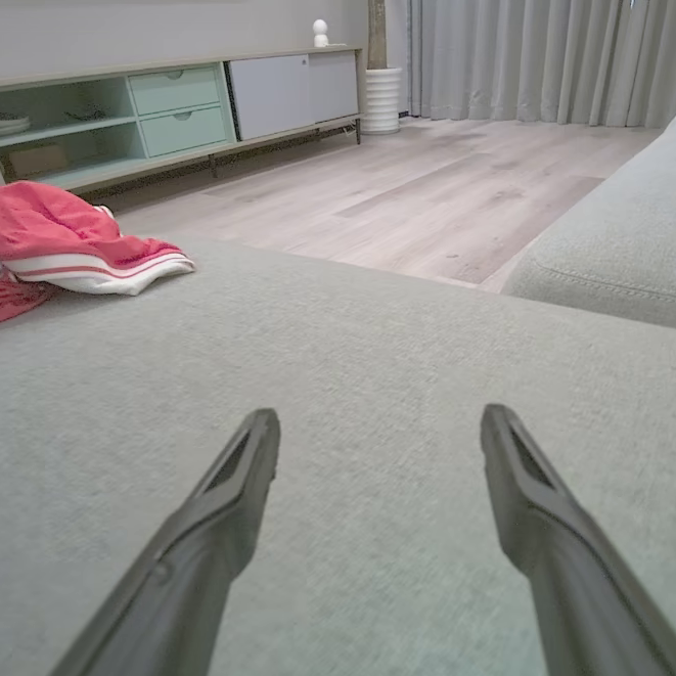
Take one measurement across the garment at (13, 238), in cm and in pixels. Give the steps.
Real span ≈ 9.3 cm
Edge pixels: (0, 186), (32, 307)
Span in pixels = √((32 − 0)² + (307 − 186)²) = 125 px
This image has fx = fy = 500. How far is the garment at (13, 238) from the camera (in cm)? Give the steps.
Distance = focal length × real span / span in pixels = 500 × 9.3 / 125 = 37.2 cm
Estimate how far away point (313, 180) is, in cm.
226.6
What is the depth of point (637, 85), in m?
2.933
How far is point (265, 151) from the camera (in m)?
2.886
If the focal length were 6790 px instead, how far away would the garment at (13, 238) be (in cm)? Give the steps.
Distance = focal length × real span / span in pixels = 6790 × 9.3 / 125 = 505.2 cm
